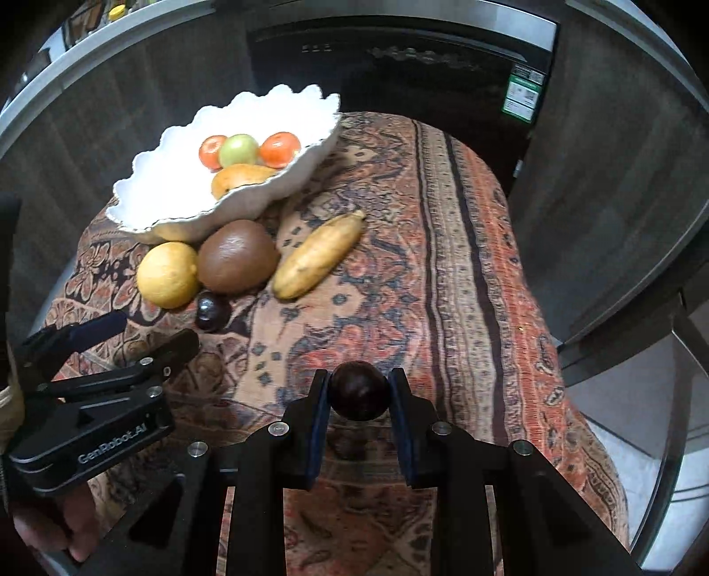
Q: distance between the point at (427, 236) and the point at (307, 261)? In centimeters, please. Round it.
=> ~10 cm.
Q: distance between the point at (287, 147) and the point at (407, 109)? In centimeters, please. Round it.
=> ~26 cm.
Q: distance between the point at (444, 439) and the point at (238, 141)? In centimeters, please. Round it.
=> ~32 cm.
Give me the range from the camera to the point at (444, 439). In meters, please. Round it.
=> ~0.07 m.
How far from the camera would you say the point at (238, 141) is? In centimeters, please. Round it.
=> ~24 cm.
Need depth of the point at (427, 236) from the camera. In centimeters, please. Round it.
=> ~22 cm.
